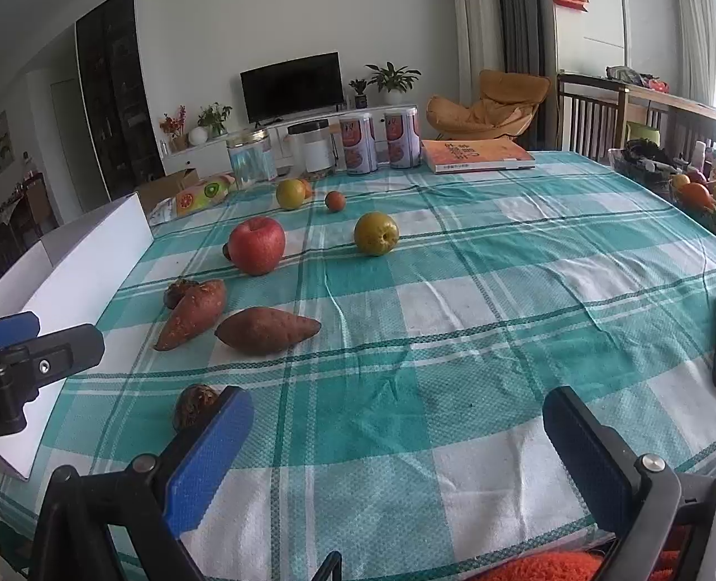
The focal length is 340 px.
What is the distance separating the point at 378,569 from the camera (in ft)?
0.444

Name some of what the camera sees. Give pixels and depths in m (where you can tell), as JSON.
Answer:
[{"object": "apple", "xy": [257, 245], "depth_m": 0.362}, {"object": "fruit basket", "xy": [710, 199]}]

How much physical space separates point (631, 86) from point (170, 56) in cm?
355.7

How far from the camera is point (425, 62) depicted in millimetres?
2473

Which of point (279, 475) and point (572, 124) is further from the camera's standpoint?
point (572, 124)

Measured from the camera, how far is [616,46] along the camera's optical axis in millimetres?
1592

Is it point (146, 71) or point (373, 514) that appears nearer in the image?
point (373, 514)

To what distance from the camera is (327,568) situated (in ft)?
0.434

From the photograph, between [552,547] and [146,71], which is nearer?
[552,547]

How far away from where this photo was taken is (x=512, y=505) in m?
0.147

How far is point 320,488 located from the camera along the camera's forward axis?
0.179 m

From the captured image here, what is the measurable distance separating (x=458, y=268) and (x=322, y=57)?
9.477 feet

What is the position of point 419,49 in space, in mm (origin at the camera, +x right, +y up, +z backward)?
(473, 2087, -2412)

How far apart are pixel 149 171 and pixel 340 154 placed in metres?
3.047

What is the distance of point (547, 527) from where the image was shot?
5.13 inches

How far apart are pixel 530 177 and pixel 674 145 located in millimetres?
2996

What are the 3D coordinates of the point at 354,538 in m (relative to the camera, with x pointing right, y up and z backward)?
(-0.006, -0.134, -0.151)

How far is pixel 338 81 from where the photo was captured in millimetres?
2562
